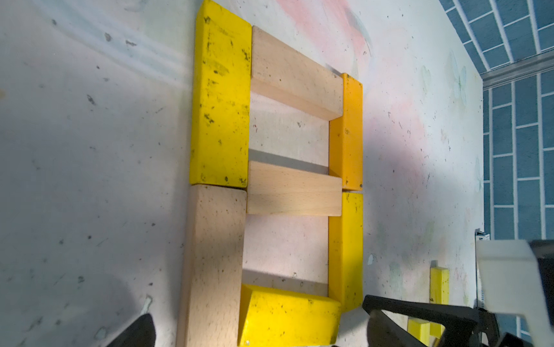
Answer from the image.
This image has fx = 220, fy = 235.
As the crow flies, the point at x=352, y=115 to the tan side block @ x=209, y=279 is one hundred sixty-five millimetres.
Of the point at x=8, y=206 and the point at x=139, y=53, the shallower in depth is the point at x=8, y=206.
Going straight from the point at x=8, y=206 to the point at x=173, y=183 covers fifty-nine millimetres.
